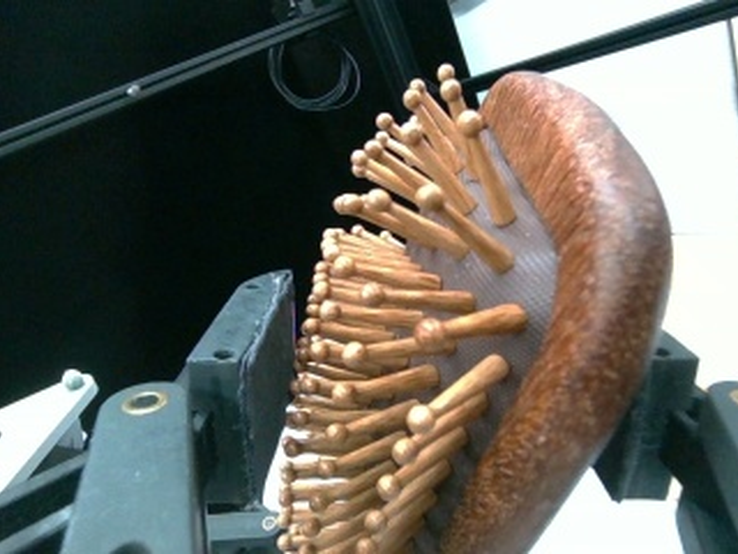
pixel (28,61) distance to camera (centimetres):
104.2
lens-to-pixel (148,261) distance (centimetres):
122.4
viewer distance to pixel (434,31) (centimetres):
134.1
